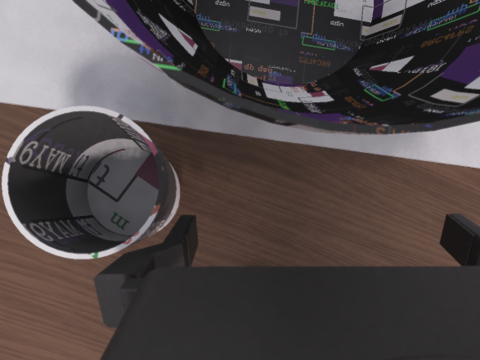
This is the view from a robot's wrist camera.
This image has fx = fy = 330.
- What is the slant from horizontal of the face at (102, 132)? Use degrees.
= 89
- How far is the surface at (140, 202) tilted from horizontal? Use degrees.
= 0
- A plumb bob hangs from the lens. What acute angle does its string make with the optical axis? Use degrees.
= 7
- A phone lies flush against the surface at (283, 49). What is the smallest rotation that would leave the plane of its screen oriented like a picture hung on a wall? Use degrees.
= 90
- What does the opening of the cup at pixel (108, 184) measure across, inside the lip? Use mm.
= 55
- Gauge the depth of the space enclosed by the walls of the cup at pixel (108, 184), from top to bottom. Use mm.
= 74
